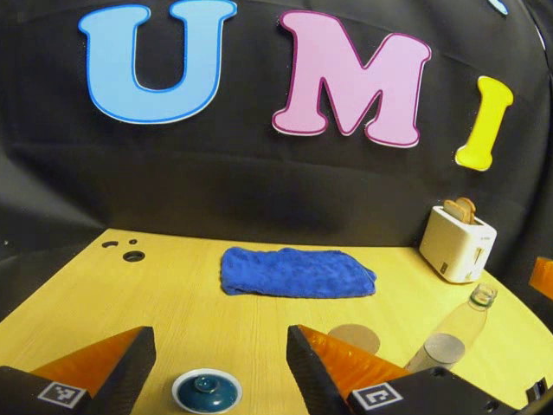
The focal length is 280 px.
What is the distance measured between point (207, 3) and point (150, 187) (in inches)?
19.45

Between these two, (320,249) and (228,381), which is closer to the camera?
(228,381)

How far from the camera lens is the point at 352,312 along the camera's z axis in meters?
0.495

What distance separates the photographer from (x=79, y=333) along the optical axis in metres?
0.311

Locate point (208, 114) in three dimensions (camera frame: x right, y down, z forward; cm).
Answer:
(-13.2, -21.7, 52.3)

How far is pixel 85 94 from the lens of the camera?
1.441 feet

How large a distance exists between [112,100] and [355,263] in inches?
26.83

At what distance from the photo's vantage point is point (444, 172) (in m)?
0.658

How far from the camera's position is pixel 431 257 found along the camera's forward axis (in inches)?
27.17

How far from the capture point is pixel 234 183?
2.017 ft

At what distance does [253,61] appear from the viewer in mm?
482

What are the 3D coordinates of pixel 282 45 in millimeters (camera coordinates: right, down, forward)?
(32, -368, 470)

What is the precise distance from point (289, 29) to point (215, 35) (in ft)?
0.497

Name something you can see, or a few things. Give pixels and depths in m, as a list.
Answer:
- teacup lid (205, 392): 0.243 m
- round coaster (355, 336): 0.425 m

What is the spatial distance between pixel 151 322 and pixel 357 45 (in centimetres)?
73.1

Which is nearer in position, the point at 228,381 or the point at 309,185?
the point at 228,381

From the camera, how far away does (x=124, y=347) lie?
10.7 cm

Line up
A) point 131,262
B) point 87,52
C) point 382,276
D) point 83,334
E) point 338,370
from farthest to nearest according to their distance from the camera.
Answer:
point 382,276 > point 131,262 > point 87,52 > point 83,334 > point 338,370
